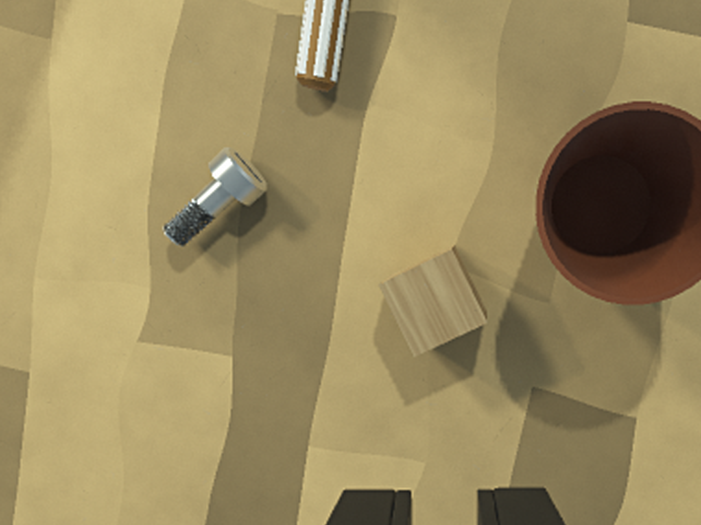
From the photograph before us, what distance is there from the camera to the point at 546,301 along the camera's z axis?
1.224ft

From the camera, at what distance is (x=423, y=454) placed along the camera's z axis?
0.394 meters

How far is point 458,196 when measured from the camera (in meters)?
0.378

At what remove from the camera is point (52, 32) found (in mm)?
413

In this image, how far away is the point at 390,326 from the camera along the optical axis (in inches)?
15.40

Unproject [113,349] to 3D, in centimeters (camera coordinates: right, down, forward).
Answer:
(-13.8, 5.3, 42.4)

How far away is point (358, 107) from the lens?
1.261 feet

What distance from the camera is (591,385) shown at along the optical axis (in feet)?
1.221

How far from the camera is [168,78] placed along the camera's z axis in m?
0.403

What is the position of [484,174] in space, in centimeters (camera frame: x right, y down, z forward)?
(7.5, -4.8, 37.4)
